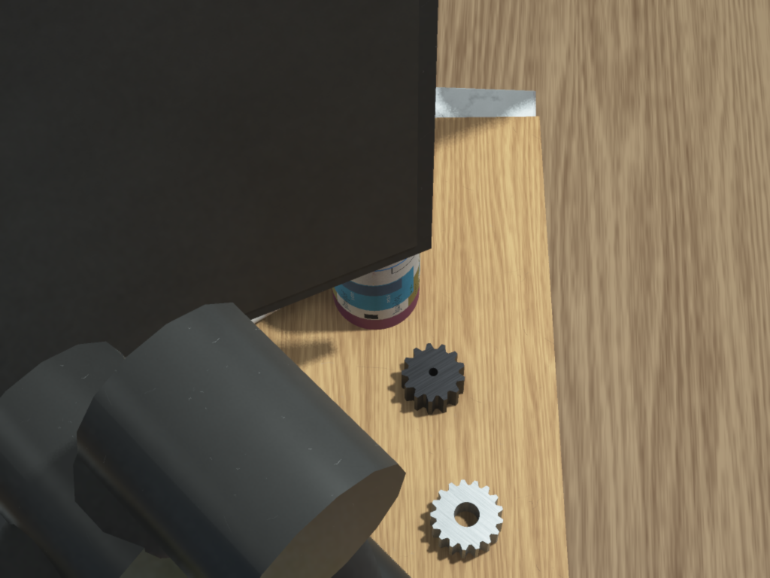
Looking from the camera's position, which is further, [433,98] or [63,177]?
[433,98]

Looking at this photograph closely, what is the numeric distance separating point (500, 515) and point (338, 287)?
0.555 feet

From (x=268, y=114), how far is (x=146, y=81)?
0.068 meters

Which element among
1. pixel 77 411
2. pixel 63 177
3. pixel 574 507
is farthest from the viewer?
pixel 574 507

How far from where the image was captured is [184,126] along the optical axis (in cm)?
57.4

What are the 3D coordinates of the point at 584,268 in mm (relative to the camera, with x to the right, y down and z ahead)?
(226, -23, 1583)

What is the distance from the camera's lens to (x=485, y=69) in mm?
1707

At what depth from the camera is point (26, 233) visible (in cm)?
59.2

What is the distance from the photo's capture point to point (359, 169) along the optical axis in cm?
66.2

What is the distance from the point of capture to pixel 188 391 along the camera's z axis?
1.300 ft

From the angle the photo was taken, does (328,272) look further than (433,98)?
Yes

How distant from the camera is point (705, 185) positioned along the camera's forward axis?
1629mm

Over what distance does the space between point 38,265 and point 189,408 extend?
0.247 m

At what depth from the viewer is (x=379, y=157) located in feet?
2.166

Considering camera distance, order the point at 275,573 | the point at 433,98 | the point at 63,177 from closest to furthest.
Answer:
the point at 275,573 < the point at 63,177 < the point at 433,98

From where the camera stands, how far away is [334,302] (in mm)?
895

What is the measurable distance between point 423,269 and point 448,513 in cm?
17.0

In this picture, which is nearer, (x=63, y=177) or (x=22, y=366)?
(x=63, y=177)

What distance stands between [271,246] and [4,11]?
0.238 metres

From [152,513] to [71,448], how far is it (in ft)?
0.212

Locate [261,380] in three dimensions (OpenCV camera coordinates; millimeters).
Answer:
(-36, 26, 402)

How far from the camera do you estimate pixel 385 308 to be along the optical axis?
0.861 meters

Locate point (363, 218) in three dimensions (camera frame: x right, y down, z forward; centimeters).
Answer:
(-1.1, -3.5, 70.5)
